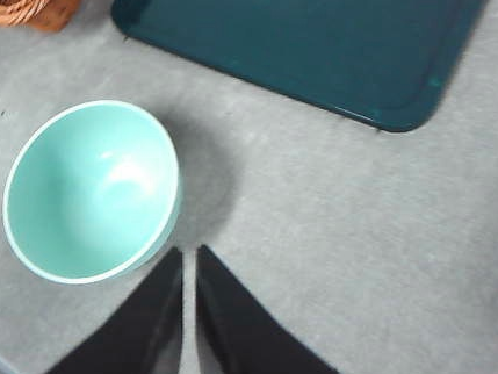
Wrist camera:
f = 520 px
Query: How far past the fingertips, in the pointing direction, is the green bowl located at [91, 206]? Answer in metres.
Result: 0.227 m
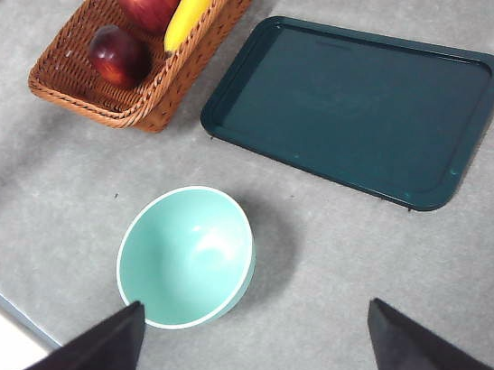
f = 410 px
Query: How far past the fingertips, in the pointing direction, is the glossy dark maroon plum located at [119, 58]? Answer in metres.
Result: 0.390 m
